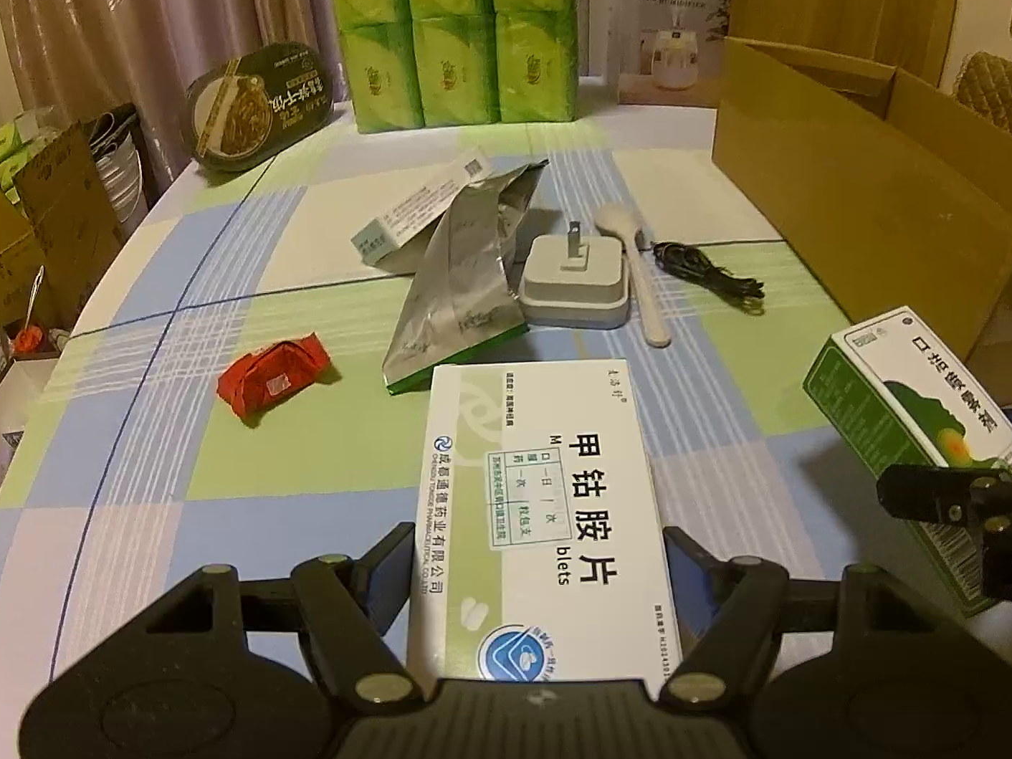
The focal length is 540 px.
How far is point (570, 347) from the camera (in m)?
0.29
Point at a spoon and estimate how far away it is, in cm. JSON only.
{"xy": [635, 265], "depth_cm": 32.7}
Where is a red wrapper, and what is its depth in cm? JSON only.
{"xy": [273, 376], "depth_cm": 26.3}
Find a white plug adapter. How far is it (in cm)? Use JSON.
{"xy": [574, 283], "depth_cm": 28.9}
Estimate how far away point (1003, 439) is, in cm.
14.3
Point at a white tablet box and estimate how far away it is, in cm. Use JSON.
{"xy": [542, 494], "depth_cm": 15.1}
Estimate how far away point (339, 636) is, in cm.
7.2
